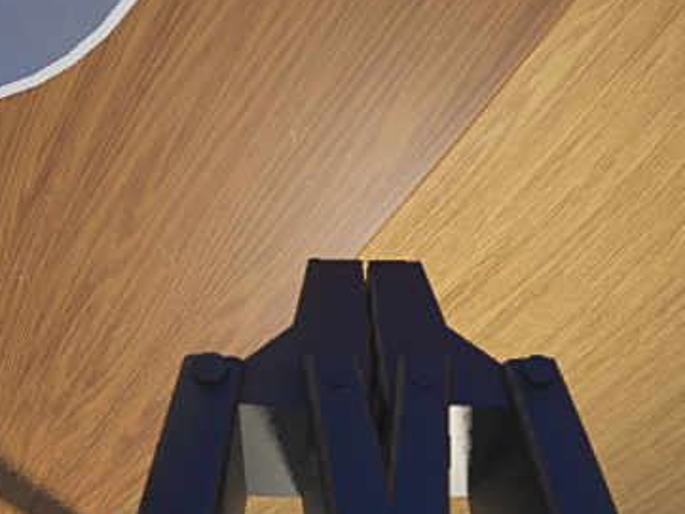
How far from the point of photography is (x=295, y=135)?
0.668 ft

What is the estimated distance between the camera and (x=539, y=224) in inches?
47.18

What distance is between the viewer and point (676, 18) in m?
0.93

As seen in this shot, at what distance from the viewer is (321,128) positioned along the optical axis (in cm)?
20.2

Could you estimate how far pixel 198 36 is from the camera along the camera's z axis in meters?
0.18

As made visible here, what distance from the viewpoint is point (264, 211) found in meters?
0.22
